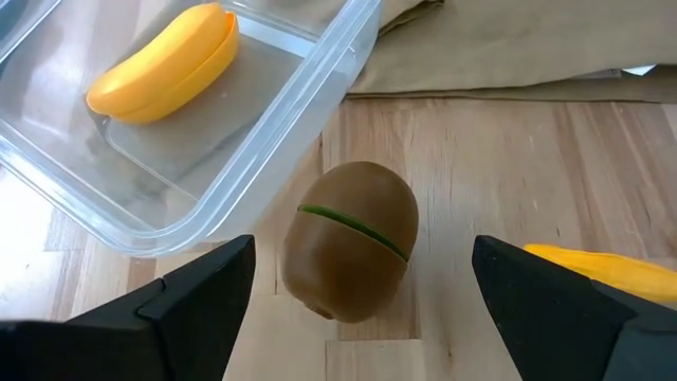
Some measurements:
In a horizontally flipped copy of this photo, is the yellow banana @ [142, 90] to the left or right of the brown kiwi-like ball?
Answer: Right.
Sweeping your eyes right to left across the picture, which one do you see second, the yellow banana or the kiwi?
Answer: The yellow banana.
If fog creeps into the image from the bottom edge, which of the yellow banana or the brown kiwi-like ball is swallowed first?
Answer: The brown kiwi-like ball.
